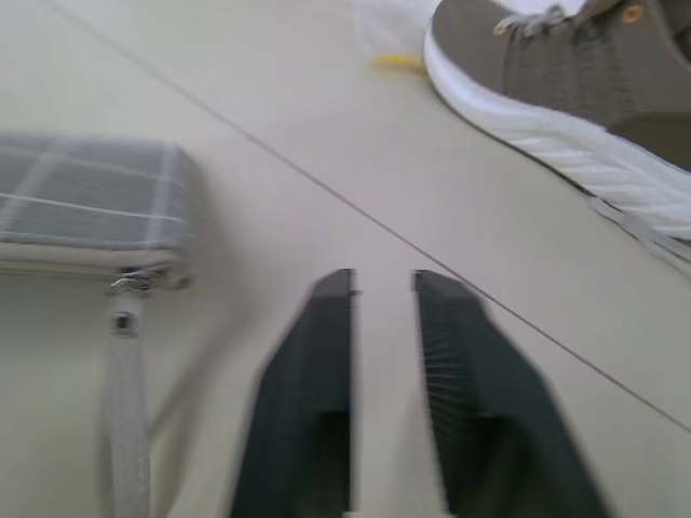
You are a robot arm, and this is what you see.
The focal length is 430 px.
Q: Need depth of the surface at x=145, y=231 from the camera.
[a] 7.7 cm [b] 26.7 cm [c] 14.4 cm
A: c
Q: Compute the depth of the surface at x=648, y=53 in camera coordinates.
[a] 11.1 cm [b] 23.5 cm
A: b
Q: What's the depth to the surface at x=444, y=85?
[a] 22.6 cm [b] 32.6 cm [c] 67.8 cm [d] 47.0 cm
A: b
Q: Depth of the surface at x=315, y=290 from the viewer?
[a] 16.9 cm [b] 31.8 cm [c] 9.0 cm [d] 59.8 cm
A: c
Q: Check if the surface at x=578, y=357 is closer to camera than the surface at x=512, y=145.
[a] Yes [b] No
A: a
